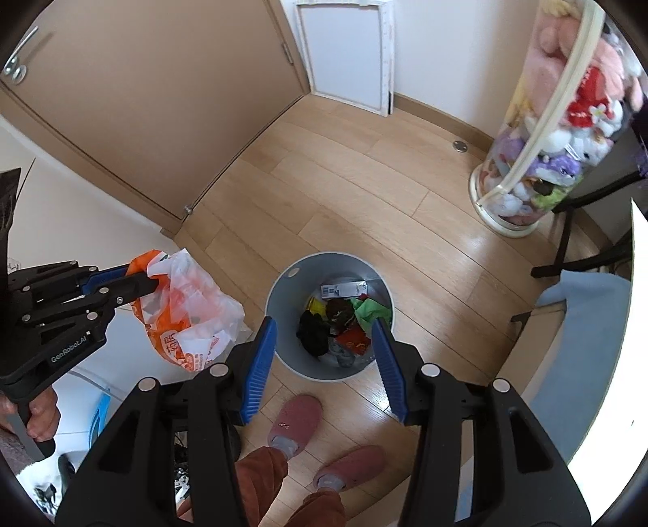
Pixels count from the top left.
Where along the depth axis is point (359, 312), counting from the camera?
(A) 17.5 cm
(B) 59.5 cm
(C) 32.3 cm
B
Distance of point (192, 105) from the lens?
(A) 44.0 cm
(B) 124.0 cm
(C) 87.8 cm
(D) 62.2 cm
D
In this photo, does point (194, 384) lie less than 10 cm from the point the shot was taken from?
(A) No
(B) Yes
B
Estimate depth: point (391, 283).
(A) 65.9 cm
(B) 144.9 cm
A
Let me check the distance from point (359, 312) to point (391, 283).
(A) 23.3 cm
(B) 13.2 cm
B
